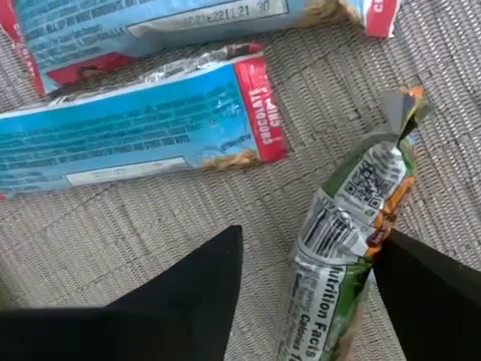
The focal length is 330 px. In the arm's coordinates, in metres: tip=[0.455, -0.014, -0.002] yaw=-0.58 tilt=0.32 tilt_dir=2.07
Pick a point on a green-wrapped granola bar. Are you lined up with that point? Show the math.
Green-wrapped granola bar: pixel (348, 255)
Spot straight below the gripper: (309, 236)
Error right in the image ≈ 0.015 m
Error up in the image ≈ 0.005 m (as if seen from straight overhead; perspective puts the point's pixel below the landing spot)
Image right, in the arm's axes = (cos(yaw), sin(yaw)) = (cos(-0.58), sin(-0.58)) = (0.836, -0.548)
Image up, in the arm's axes = (-sin(yaw), cos(yaw)) = (0.548, 0.836)
Move = error right × image right + error up × image up = 0.015 × (0.836, -0.548) + 0.005 × (0.548, 0.836) = (0.015, -0.004) m
New position = tip + move = (0.455, -0.014) + (0.015, -0.004) = (0.470, -0.018) m
Distance to move = √(0.015² + (-0.004)²) = 0.016 m
Lined up (within 0.02 m)? 0.016 < 0.02, so yes
